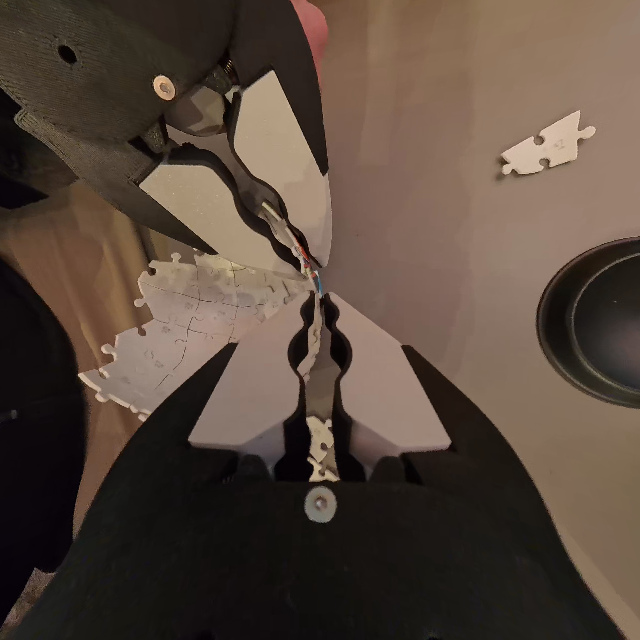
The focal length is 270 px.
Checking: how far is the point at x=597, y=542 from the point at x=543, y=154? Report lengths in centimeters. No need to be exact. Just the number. 22
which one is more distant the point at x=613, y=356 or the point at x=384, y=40 point at x=384, y=40
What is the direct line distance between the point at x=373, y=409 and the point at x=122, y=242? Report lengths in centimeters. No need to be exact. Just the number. 29
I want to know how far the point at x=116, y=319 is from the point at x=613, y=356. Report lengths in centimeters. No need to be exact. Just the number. 37
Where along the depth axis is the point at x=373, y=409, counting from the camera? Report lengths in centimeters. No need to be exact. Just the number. 7
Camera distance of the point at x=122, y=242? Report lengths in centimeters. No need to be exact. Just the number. 25
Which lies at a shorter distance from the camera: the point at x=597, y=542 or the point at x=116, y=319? point at x=597, y=542
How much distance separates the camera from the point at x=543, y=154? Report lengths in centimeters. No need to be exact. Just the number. 16
